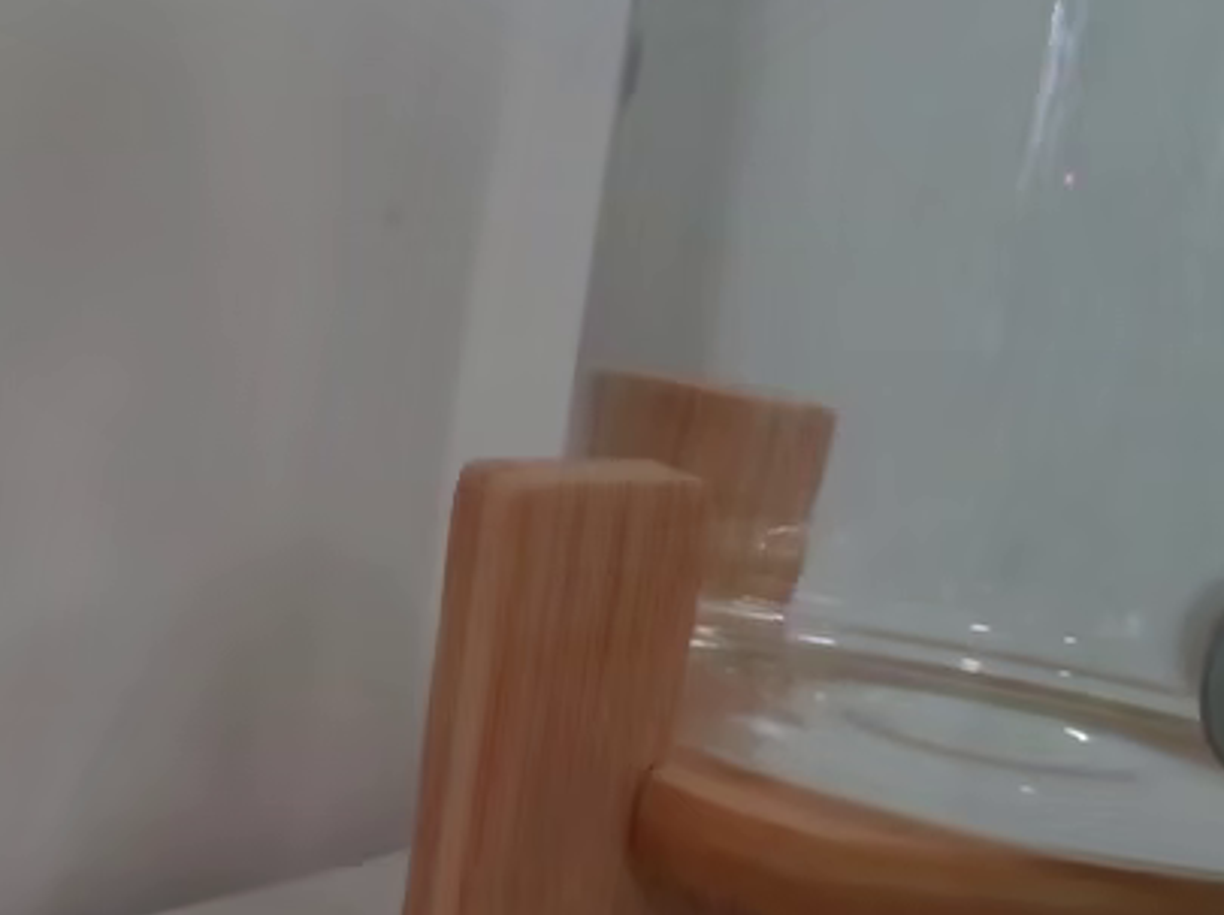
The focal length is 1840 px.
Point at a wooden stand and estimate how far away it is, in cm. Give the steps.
Pixel: (627, 898)
Edge pixels: (412, 877), (1195, 877)
Size in pixels = 1195 - 412 = 783 px
Physical size: about 10.0 cm
Distance from the camera = focal length * physical size / size in pixels = 1840 * 10.0 / 783 = 23.5 cm
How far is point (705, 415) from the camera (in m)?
0.26
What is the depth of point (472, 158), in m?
0.46
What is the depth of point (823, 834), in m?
0.24
